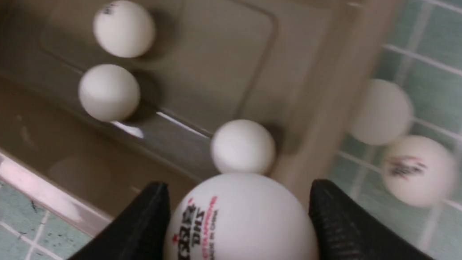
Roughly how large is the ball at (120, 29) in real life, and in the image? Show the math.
Actual span ≈ 4.4 cm
Endpoints: (93, 29), (155, 29)
Span in the image = 155 − 93 = 62 px
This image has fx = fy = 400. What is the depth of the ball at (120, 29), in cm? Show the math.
Depth = focal length × actual span ÷ span in the image = 400 × 4.4 ÷ 62 = 28.4 cm
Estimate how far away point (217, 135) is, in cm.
25.9
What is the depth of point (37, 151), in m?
0.24
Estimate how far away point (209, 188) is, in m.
0.10
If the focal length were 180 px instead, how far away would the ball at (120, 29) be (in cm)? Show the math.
Depth = focal length × actual span ÷ span in the image = 180 × 4.4 ÷ 62 = 12.8 cm
